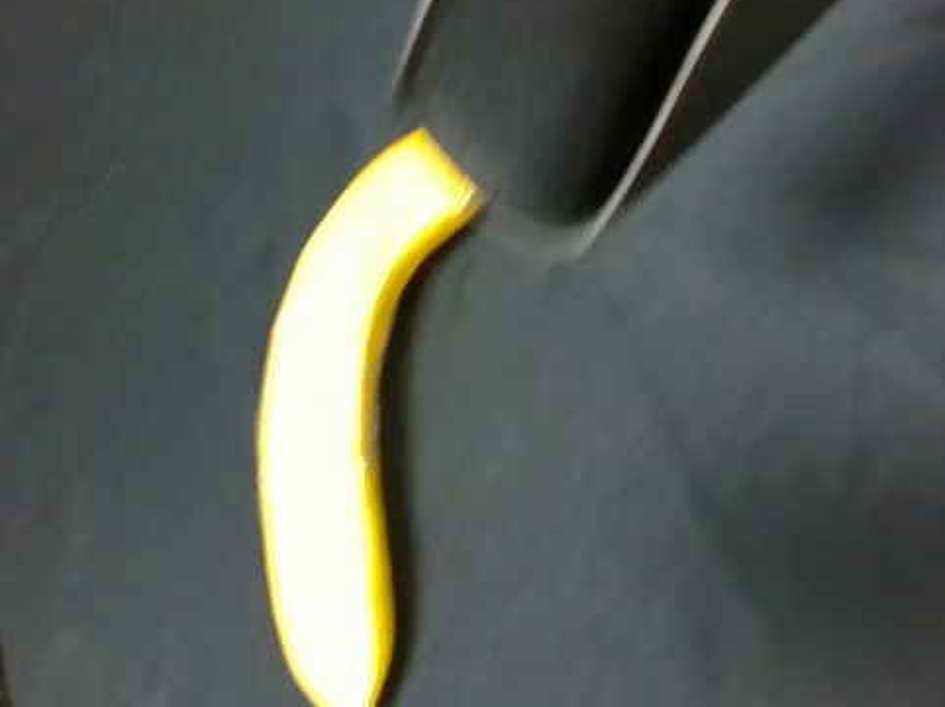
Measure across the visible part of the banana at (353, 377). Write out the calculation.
True size ≈ 16.9 cm
Edge pixels: (294, 678), (401, 140)
Apparent size = √((401 - 294)² + (678 - 140)²) = 549 px
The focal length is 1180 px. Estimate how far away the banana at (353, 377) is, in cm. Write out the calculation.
Distance = focal length × true size / apparent size = 1180 × 16.9 / 549 = 36.3 cm
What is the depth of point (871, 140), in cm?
39.2
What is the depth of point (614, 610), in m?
0.354
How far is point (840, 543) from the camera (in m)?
0.353
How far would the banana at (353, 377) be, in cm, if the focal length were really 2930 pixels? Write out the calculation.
Distance = focal length × true size / apparent size = 2930 × 16.9 / 549 = 90.2 cm
